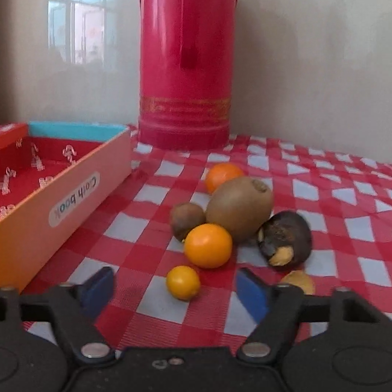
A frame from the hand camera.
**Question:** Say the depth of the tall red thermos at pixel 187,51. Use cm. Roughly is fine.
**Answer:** Estimated at 30 centimeters.

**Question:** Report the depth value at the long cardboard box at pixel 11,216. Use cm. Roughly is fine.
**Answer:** Around 14 centimeters.

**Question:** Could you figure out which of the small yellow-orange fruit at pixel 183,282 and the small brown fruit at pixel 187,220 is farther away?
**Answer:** That's the small brown fruit.

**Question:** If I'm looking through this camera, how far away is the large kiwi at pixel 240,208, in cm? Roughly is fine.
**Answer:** Maybe 19 centimeters.

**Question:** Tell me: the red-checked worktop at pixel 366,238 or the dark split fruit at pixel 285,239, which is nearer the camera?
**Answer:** The dark split fruit is in front.

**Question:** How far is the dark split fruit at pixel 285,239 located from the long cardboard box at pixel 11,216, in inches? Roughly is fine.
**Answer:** Somewhere around 7 inches.

